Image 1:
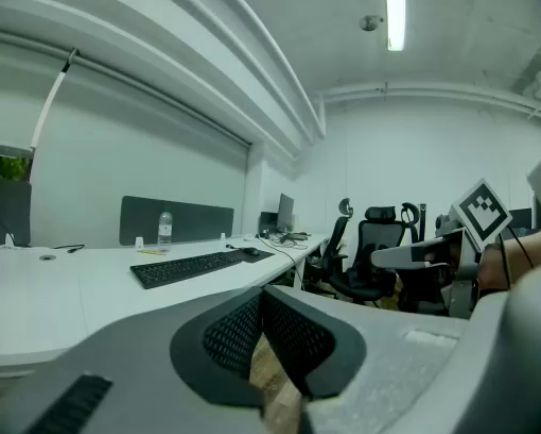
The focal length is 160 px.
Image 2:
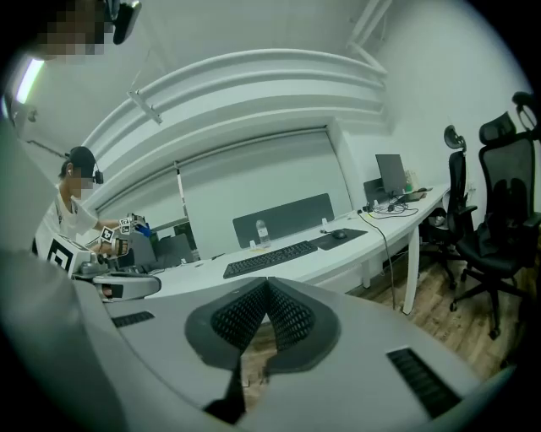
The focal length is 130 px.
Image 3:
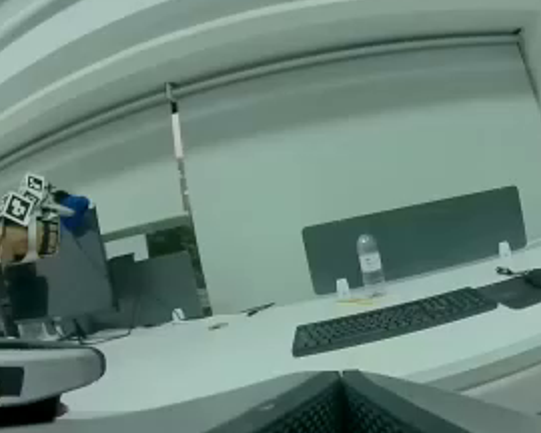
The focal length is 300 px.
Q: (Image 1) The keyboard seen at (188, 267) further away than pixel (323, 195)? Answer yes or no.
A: no
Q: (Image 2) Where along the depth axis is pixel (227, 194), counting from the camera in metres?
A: roughly 1.19 metres
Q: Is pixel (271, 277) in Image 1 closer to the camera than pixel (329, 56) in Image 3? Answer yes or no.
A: yes
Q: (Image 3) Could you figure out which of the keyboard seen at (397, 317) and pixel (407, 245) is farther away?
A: pixel (407, 245)
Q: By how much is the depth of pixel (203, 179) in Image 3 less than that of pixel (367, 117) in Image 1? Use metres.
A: 0.62 metres
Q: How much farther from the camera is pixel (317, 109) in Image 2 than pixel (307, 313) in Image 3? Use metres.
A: 0.22 metres
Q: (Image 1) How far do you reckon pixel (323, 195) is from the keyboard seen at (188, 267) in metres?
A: roughly 2.14 metres
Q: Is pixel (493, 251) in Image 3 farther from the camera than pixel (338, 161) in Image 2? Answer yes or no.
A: no
